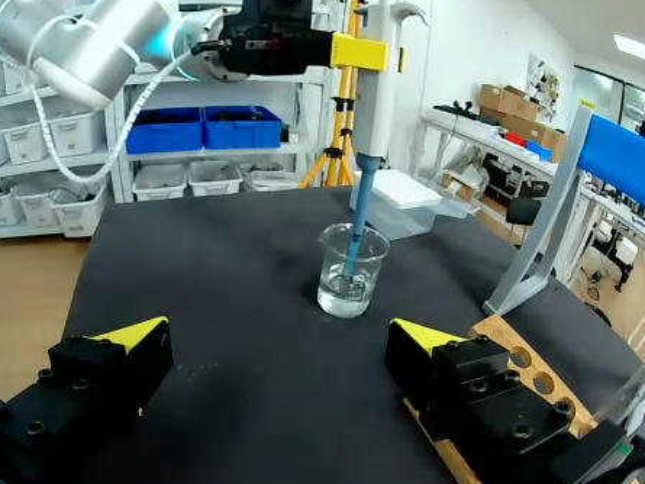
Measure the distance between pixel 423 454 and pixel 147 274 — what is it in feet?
1.135

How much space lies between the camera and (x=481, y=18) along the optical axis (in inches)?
90.76

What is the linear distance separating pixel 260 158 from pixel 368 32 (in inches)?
81.23

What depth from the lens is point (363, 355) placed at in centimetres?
28.1

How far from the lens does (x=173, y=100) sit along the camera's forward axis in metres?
1.726

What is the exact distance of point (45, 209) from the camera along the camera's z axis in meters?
1.211

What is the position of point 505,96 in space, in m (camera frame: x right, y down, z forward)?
(1.965, -1.431, 2.508)

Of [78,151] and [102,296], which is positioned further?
[78,151]

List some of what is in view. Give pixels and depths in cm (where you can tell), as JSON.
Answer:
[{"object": "beaker", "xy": [352, 276]}, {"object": "pipette", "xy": [374, 94], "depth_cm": 20.8}]

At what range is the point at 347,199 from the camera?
0.576m

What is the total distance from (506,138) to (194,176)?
216.3 centimetres

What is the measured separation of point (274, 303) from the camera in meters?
0.325

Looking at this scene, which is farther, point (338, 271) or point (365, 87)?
point (338, 271)

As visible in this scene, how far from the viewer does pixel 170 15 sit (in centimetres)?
25.1

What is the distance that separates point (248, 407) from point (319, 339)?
0.101 metres

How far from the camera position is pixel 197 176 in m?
1.808

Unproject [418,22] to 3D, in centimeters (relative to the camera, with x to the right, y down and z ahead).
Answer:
(93.0, -189.9, 211.1)

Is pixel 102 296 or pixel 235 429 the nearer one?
pixel 235 429
